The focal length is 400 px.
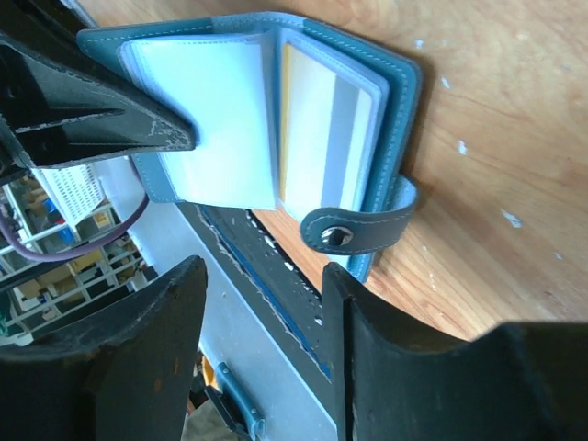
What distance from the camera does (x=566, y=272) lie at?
11.7cm

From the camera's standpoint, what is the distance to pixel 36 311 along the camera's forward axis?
4.097 meters

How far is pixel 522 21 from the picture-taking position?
0.097 m

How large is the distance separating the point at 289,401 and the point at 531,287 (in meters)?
0.339

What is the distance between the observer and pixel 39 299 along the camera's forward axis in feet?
13.679

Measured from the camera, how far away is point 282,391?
41.6 cm

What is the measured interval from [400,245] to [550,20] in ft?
0.319

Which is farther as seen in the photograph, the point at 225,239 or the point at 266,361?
the point at 266,361

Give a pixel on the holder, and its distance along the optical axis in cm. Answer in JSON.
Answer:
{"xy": [407, 83], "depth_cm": 12.4}

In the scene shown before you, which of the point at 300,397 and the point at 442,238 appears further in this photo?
the point at 300,397

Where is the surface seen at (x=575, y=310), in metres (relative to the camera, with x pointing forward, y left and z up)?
(0.120, -0.084, -0.027)

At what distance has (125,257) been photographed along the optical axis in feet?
16.921

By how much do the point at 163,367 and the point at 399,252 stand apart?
11.2 centimetres

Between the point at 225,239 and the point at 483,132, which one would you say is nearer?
the point at 483,132

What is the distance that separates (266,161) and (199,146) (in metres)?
0.035

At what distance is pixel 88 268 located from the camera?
4.873 meters

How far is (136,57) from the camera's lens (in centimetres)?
16.5

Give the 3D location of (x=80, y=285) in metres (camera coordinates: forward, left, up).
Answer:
(4.716, 2.622, -0.794)
